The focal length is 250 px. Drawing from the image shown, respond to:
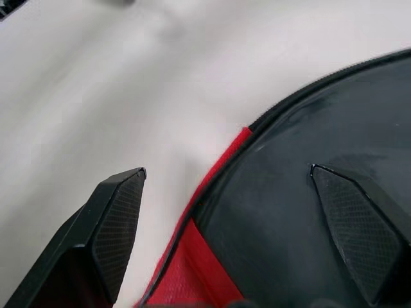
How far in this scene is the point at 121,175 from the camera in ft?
0.29

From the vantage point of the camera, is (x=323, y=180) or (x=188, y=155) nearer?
(x=323, y=180)

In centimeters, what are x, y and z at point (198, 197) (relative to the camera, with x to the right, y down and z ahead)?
(-0.2, 1.9, 11.1)

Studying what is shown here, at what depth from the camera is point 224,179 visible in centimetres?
11.1

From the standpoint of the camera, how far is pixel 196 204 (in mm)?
115

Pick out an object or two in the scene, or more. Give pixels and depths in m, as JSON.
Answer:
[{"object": "black fabric", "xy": [276, 218], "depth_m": 0.103}]

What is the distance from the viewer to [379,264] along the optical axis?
2.54 inches

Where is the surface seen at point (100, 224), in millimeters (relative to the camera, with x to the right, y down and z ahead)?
(-25, 18, 62)

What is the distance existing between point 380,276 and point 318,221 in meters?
0.03

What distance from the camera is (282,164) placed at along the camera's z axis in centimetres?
11.3

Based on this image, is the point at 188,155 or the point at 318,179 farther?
the point at 188,155

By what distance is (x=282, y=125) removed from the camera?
12.0 centimetres

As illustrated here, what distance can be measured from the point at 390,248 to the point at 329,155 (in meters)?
0.05

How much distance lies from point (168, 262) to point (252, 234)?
37 mm

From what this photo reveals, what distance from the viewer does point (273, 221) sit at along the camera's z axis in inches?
4.03

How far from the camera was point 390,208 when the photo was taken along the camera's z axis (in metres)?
0.07

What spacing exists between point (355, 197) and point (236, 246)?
0.161 ft
